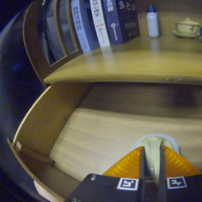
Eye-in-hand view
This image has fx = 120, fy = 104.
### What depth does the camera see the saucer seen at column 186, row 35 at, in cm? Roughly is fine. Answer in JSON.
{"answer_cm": 20}

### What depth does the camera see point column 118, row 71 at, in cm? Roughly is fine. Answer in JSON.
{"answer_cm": 15}

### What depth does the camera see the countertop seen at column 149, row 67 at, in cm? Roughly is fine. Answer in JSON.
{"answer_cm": 14}

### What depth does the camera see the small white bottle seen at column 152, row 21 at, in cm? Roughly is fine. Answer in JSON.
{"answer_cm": 23}

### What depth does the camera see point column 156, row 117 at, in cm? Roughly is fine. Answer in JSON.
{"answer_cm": 21}

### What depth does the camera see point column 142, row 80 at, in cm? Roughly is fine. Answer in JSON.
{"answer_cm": 13}

